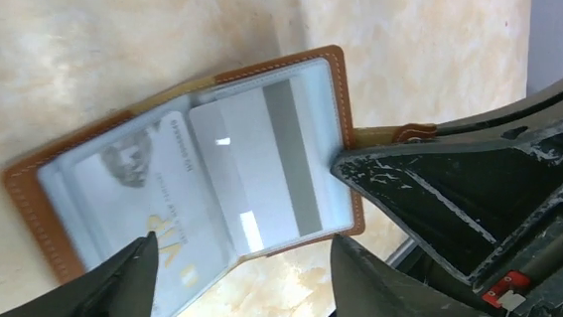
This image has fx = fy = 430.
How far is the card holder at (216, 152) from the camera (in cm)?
18.9
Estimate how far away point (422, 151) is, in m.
0.181
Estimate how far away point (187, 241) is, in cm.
20.1
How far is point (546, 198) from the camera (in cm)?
15.7
